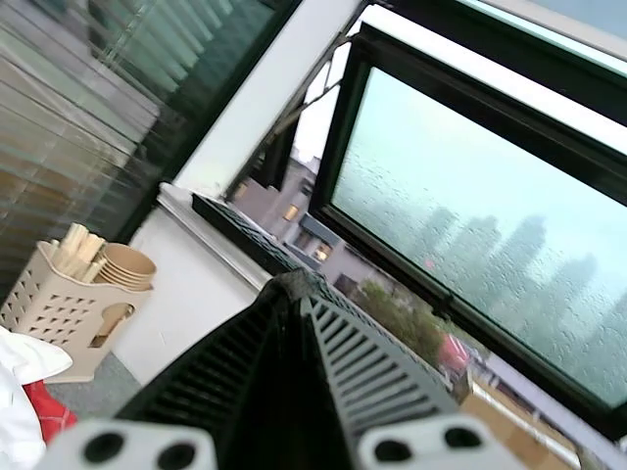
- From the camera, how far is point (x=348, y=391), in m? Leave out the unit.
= 0.087
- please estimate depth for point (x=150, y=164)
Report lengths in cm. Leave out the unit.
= 63.5
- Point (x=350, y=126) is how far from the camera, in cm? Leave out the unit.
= 68.1
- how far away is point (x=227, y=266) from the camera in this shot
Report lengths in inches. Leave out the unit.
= 21.2
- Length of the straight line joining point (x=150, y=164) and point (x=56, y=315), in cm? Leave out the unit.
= 26.5
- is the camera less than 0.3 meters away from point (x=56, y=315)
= no
